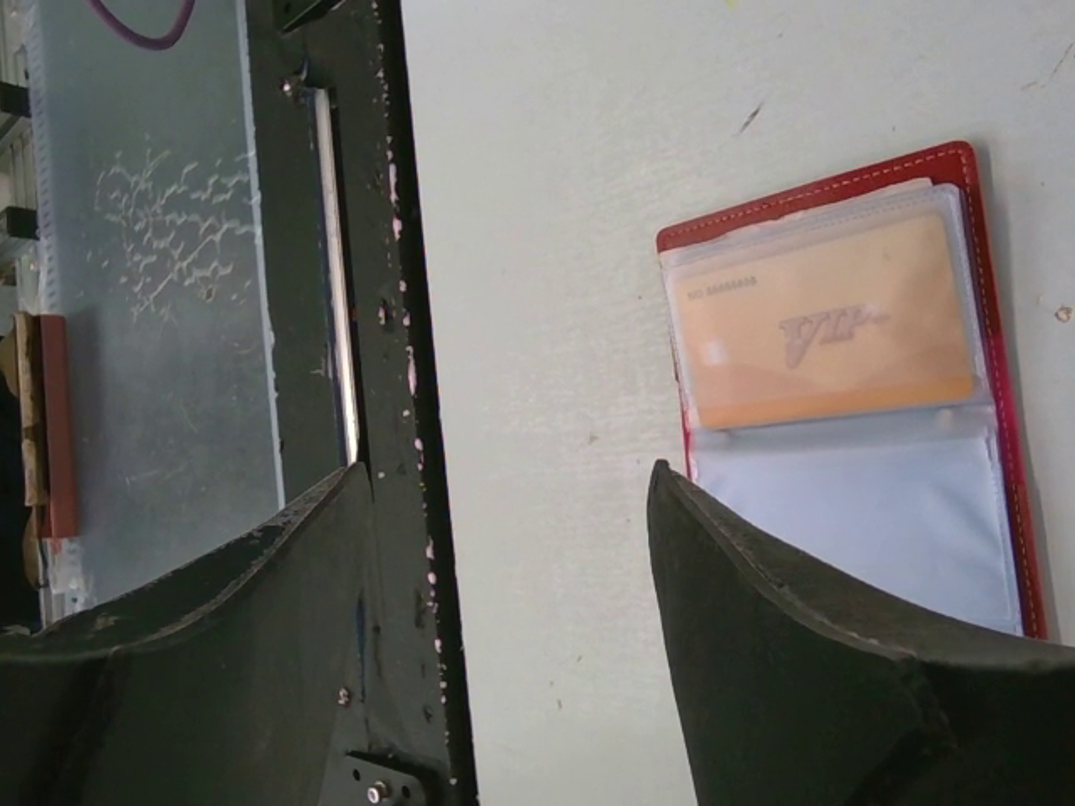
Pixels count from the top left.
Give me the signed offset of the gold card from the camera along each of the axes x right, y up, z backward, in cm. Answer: (9.8, 2.2, -23.0)
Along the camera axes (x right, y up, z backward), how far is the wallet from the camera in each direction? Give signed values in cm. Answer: (9.9, 3.7, -22.6)
